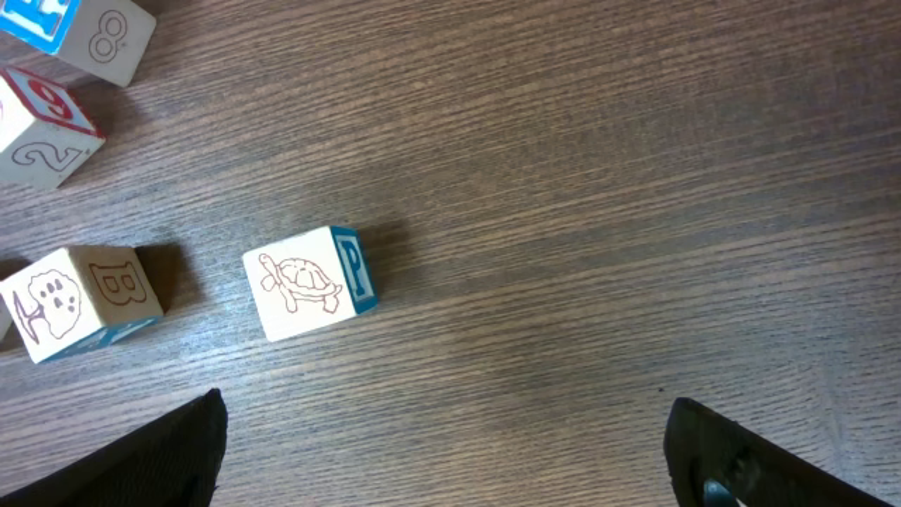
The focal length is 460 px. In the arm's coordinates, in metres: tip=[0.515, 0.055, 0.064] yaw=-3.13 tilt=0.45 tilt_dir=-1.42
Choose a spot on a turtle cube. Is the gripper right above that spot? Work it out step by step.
Turtle cube: at (307, 269)
Spot straight below the gripper: (460, 351)
Gap right in the picture ~ -0.046 m
Gap up in the picture ~ 0.031 m
Picture right, in the arm's axes = (cos(yaw), sin(yaw)) = (cos(-3.13), sin(-3.13)) = (-1.000, -0.012)
Picture up, in the arm's axes = (-sin(yaw), cos(yaw)) = (0.012, -1.000)
Move = gap right * picture right + gap up * picture up = -0.046 * (-1.000, -0.012) + 0.031 * (0.012, -1.000) = (0.046, -0.030) m
Target = tip + move = (0.515, 0.055) + (0.046, -0.030) = (0.561, 0.025) m
Distance to move = sqrt(0.046**2 + (-0.030)**2) = 0.055 m
Lined up (within 0.02 m)? 0.055 >= 0.02, so no
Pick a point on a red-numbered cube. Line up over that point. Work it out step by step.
Red-numbered cube: at (51, 138)
Spot straight below the gripper: (460, 351)
Gap right in the picture ~ -0.146 m
Gap up in the picture ~ 0.077 m
Picture right, in the arm's axes = (cos(yaw), sin(yaw)) = (cos(-3.13), sin(-3.13)) = (-1.000, -0.012)
Picture up, in the arm's axes = (-sin(yaw), cos(yaw)) = (0.012, -1.000)
Move = gap right * picture right + gap up * picture up = -0.146 * (-1.000, -0.012) + 0.077 * (0.012, -1.000) = (0.147, -0.075) m
Target = tip + move = (0.515, 0.055) + (0.147, -0.075) = (0.662, -0.020) m
Distance to move = sqrt(0.147**2 + (-0.075)**2) = 0.165 m
Lined up before the move (within 0.02 m)? 0.165 >= 0.02, so no
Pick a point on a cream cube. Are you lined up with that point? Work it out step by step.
Cream cube: at (79, 297)
Spot straight below the gripper: (460, 351)
Gap right in the picture ~ -0.125 m
Gap up in the picture ~ 0.020 m
Picture right, in the arm's axes = (cos(yaw), sin(yaw)) = (cos(-3.13), sin(-3.13)) = (-1.000, -0.012)
Picture up, in the arm's axes = (-sin(yaw), cos(yaw)) = (0.012, -1.000)
Move = gap right * picture right + gap up * picture up = -0.125 * (-1.000, -0.012) + 0.020 * (0.012, -1.000) = (0.125, -0.018) m
Target = tip + move = (0.515, 0.055) + (0.125, -0.018) = (0.640, 0.037) m
Distance to move = sqrt(0.125**2 + (-0.018)**2) = 0.126 m
Lined up (within 0.02 m)? 0.126 >= 0.02, so no
